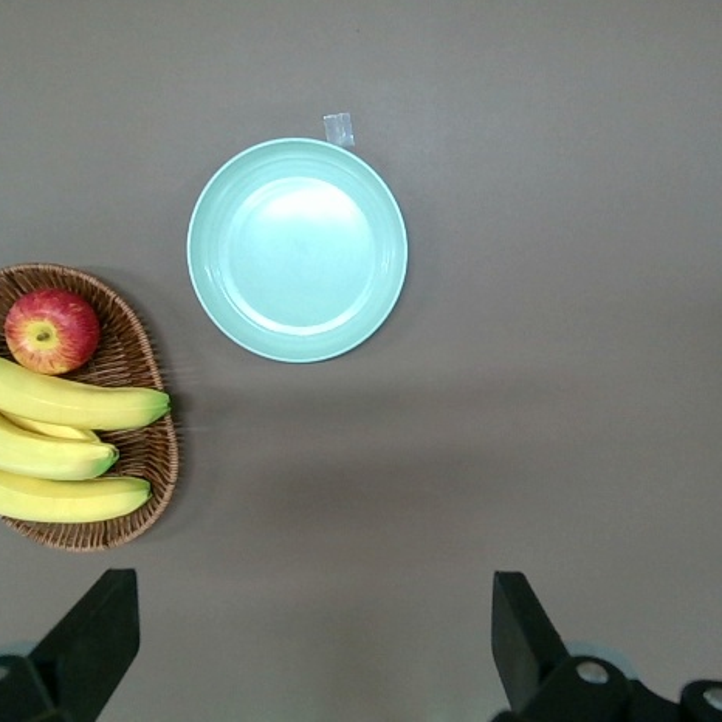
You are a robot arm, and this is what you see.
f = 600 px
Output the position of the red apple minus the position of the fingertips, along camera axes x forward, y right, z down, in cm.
(34.4, -24.8, -8.8)
